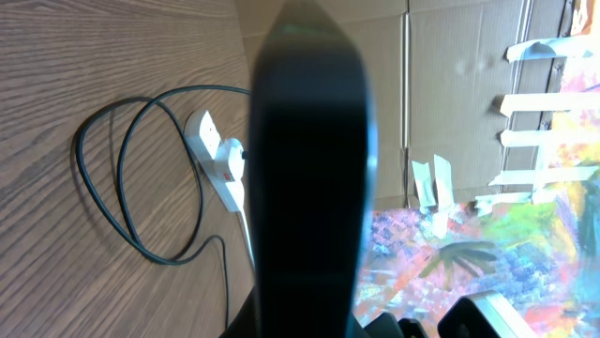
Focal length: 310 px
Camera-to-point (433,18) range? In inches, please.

31.3 in.

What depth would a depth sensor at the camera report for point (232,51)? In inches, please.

27.9 in.

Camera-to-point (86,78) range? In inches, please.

10.3 in.

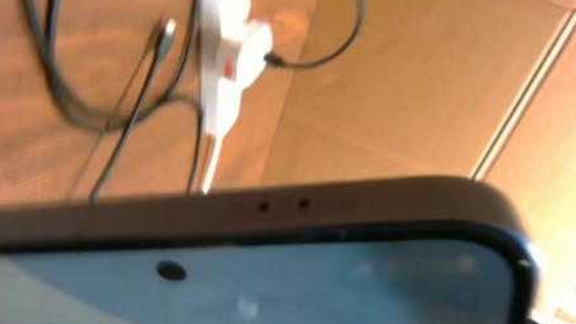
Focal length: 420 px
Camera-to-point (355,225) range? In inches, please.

1.9 in.

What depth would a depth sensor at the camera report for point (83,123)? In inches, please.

11.9 in.

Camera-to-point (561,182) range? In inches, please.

32.4 in.

